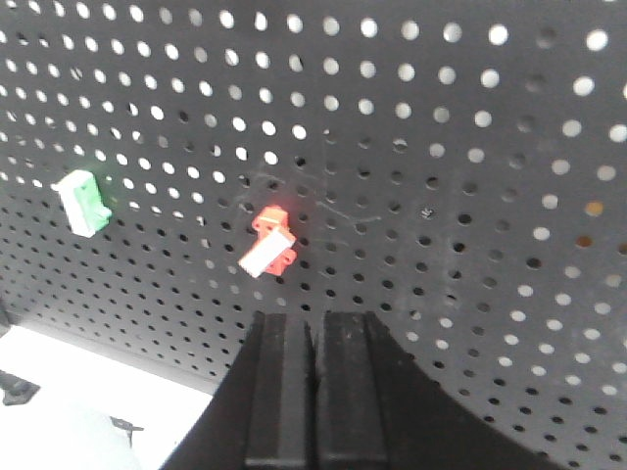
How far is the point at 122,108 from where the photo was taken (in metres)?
0.267

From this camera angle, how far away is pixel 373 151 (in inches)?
8.74

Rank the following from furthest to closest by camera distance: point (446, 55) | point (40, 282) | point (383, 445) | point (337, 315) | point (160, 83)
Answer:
point (40, 282) > point (160, 83) > point (446, 55) > point (337, 315) > point (383, 445)

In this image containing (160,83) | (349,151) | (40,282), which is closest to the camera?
(349,151)

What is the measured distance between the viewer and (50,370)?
42.4 cm

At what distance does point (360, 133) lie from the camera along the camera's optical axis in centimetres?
22.0

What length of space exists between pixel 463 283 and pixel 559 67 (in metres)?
0.108

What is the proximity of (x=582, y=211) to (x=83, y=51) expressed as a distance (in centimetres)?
25.3

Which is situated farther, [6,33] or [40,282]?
[40,282]

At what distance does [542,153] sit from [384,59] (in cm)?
7.4

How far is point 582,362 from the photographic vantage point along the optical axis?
9.26 inches

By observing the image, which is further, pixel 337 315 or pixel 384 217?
pixel 384 217

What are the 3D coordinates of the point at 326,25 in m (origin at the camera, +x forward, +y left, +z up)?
(0.202, -0.006, 0.081)

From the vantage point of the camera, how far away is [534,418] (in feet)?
0.867

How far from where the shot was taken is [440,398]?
79 mm

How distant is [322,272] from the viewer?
27.1 centimetres

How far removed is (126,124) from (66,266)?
154 mm

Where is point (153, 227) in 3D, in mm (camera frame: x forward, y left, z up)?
(307, 101, -5)

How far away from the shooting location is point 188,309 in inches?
13.20

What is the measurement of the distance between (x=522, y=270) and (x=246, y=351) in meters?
0.167

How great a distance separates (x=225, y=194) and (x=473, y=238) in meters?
0.133

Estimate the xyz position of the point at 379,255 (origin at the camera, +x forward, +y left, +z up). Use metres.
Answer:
(0.250, -0.034, -0.019)

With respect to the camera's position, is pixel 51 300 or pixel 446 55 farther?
pixel 51 300
